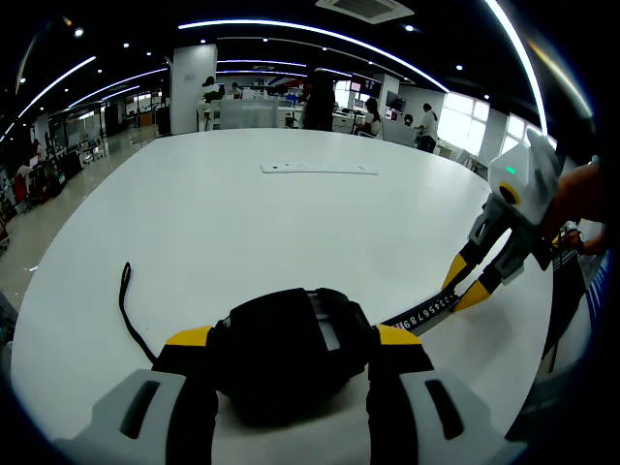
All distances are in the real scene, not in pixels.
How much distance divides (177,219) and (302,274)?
0.188 meters

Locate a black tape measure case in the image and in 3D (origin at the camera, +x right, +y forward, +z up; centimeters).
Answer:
[291, 350], at (-0.4, 7.1, -4.5)

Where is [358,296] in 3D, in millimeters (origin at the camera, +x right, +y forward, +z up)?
(54, 186, -58)

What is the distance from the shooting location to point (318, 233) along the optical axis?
0.258 metres

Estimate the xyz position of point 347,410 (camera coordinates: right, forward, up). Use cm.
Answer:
(3.2, 10.2, -12.1)

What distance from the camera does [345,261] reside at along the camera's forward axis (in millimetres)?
224

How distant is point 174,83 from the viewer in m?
3.360

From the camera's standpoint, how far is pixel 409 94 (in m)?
4.981

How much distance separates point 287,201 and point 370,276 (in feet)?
0.563

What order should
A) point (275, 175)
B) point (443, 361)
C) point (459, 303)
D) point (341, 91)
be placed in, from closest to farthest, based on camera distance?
1. point (443, 361)
2. point (459, 303)
3. point (275, 175)
4. point (341, 91)

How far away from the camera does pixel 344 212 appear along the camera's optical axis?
0.309 metres

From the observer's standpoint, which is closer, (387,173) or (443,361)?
(443,361)

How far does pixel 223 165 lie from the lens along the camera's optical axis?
41.9 centimetres

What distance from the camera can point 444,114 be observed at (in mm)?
4281

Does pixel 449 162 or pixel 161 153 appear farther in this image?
pixel 449 162

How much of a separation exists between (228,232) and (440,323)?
262 millimetres

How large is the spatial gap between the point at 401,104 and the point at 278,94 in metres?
3.322

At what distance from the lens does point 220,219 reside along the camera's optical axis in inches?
10.12
